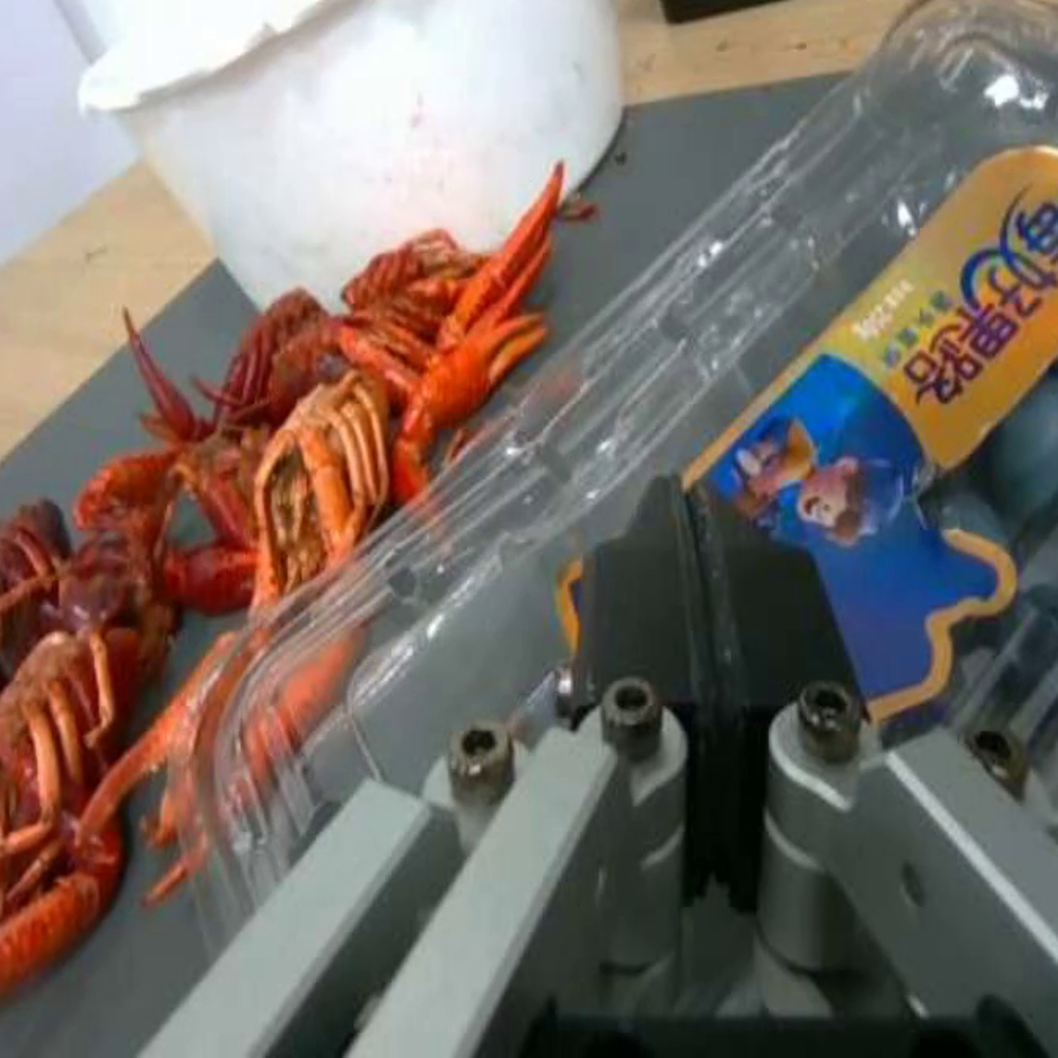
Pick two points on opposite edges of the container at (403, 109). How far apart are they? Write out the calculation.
Actual size ≈ 18.7 cm
Opposite edges: (124, 122), (622, 99)
Size in the image = √((622 - 124)² + (122 - 99)²) = 499 px
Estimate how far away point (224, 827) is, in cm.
16.3
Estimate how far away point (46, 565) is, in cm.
23.5
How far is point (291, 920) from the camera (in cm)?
6.8
